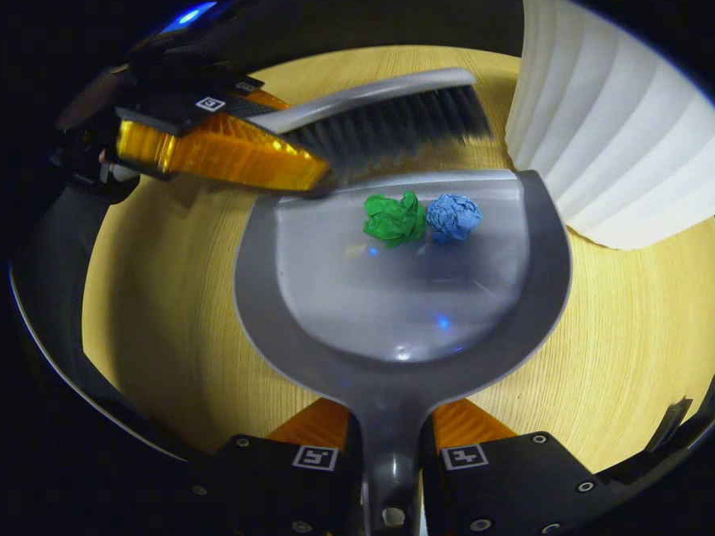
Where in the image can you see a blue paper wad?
(453, 218)

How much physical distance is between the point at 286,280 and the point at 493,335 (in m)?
0.136

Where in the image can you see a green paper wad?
[393,218]

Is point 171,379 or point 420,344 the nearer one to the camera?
point 420,344

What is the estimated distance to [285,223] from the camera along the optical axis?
0.186 meters

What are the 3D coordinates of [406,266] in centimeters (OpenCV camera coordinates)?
(3.0, -0.1, 16.1)

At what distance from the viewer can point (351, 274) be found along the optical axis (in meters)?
0.167

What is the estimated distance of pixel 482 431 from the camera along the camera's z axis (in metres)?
0.071

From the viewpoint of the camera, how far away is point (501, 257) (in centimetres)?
14.6

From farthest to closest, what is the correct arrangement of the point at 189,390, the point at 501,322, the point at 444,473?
the point at 189,390 → the point at 501,322 → the point at 444,473

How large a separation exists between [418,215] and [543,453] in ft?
0.504

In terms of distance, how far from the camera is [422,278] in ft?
0.514

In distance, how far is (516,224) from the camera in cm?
14.6

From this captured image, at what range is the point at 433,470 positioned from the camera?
5.5 cm

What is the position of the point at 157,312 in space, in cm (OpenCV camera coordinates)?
(-21.6, 4.7, 21.9)

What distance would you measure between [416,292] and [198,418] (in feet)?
0.809

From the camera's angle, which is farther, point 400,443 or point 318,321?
point 318,321

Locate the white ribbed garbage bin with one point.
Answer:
[621,160]

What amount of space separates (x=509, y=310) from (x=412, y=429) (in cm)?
9.6

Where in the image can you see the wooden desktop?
(637,345)

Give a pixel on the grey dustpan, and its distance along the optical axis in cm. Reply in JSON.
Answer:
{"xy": [396, 313], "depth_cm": 15.4}

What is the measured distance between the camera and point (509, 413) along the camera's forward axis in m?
0.139

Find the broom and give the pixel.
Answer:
[381, 116]
